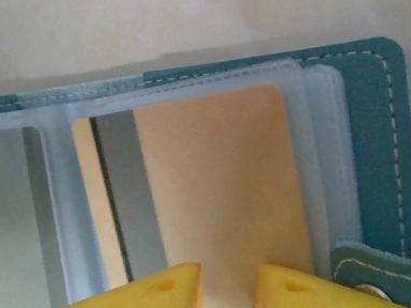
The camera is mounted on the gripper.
Camera-to-tan card at [211, 185] range? [inches] Use a full sentence.
Answer: The depth of the tan card at [211, 185] is 3.7 in.
What distance is point [32, 88] from the camera at? [inches] Use a full sentence.
Answer: The z-distance from the camera to point [32, 88] is 4.9 in.
How far off is point [40, 168] from whoever took this picture? [inches] Use a full sentence.
Answer: The z-distance from the camera to point [40, 168] is 4.5 in.
Point [8, 96] is how far from the camera? [inches] Use a full sentence.
Answer: Along the camera's viewing axis, point [8, 96] is 5.0 in out.
Now determine: point [382, 53] or point [11, 54], which is farther from the camera? Use a full sentence.
Answer: Checking point [382, 53] against point [11, 54], the farther from the camera turns out to be point [11, 54].
How far away from the viewer does point [247, 133] sit? [inches] Use a full sentence.
Answer: Point [247, 133] lies at roughly 3.5 in from the camera.
I'd like the distance from the camera to point [22, 206]. [inches] Use a full sentence.
Answer: The scene depth at point [22, 206] is 4.8 in.
